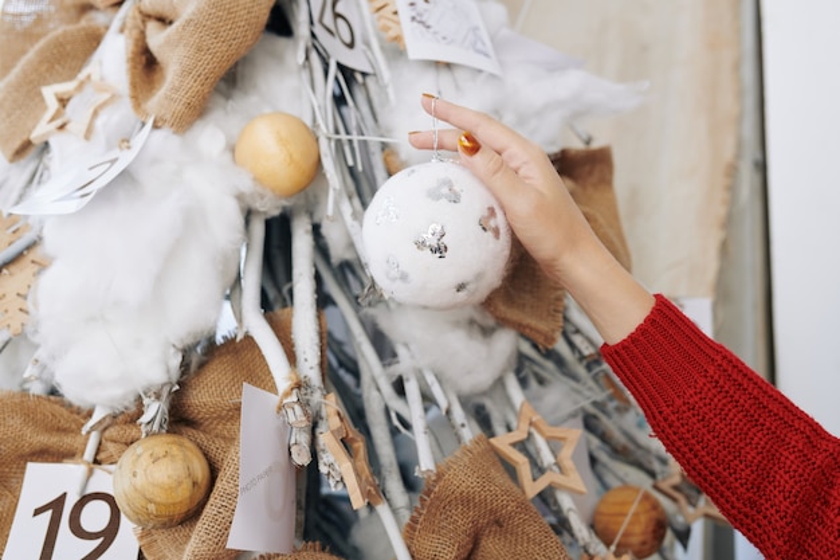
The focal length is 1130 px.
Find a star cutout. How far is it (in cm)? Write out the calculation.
Location: (348, 461)
Opposite edges: (326, 395), (375, 505)
Size in the image = sqrt((375 - 326)^2 + (505 - 395)^2) = 120 px
True size: about 8.1 cm
Distance from the camera = focal length * true size / size in the image = 1130 * 8.1 / 120 = 76.3 cm
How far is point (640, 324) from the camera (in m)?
0.765
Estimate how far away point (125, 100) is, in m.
0.853
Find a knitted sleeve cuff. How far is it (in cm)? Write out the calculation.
Location: (663, 353)
Opposite edges: (613, 369), (717, 343)
Size in the image = sqrt((717 - 613)^2 + (369 - 343)^2) = 107 px
True size: about 7.2 cm
Distance from the camera = focal length * true size / size in the image = 1130 * 7.2 / 107 = 76.0 cm
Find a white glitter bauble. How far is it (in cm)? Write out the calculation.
Location: (436, 237)
Opposite edges: (385, 181), (489, 293)
Size in the image = sqrt((489 - 385)^2 + (293 - 181)^2) = 153 px
True size: about 9.9 cm
Distance from the camera = focal length * true size / size in the image = 1130 * 9.9 / 153 = 73.1 cm
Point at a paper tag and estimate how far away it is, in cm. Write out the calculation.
Location: (263, 478)
Opposite edges: (262, 390), (265, 551)
Size in the image = sqrt((265 - 262)^2 + (551 - 390)^2) = 161 px
True size: about 10.6 cm
Distance from the camera = focal length * true size / size in the image = 1130 * 10.6 / 161 = 74.4 cm
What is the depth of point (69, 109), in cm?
86.9
